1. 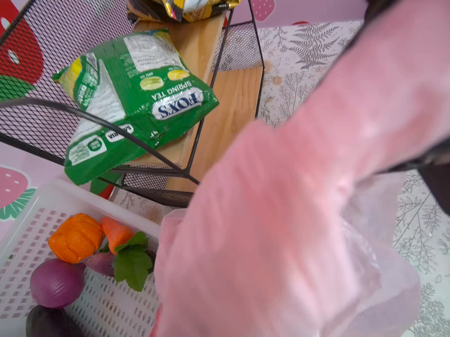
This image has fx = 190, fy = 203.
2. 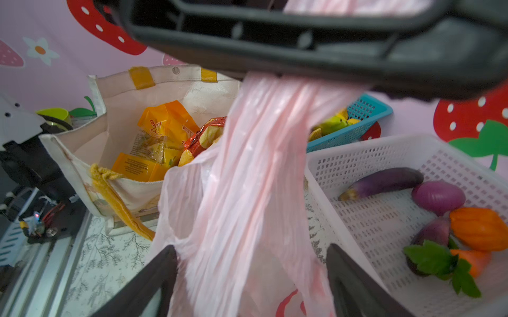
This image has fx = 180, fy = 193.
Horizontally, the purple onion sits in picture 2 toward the right.
